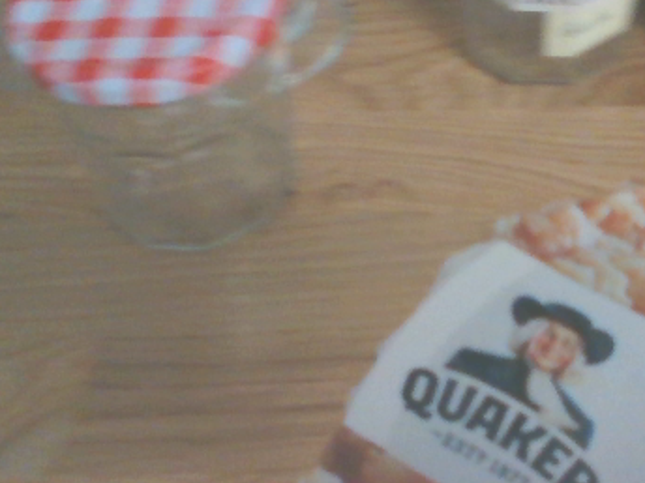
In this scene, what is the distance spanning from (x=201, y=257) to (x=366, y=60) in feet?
0.35

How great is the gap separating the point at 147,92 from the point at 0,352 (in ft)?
0.43

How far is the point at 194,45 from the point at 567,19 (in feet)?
0.47

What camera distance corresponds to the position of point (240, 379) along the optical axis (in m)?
0.39

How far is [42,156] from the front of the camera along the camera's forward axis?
0.46 meters

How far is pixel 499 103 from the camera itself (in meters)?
0.44

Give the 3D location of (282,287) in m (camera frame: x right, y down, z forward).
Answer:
(-0.014, 0.016, 0.406)

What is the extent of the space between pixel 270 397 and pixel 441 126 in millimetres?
127

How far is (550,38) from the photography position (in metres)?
0.41

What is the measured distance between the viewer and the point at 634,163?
40.7cm

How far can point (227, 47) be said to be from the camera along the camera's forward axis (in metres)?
0.33

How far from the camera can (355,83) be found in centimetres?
45.5

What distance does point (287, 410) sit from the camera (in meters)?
0.38

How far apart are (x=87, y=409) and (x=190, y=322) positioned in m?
0.04

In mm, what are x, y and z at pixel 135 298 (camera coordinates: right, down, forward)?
(-66, 20, 417)

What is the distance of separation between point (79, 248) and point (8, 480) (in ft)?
0.30

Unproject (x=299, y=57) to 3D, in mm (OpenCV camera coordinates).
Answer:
(-10, -76, 468)

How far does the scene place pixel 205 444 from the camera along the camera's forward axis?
0.38 meters
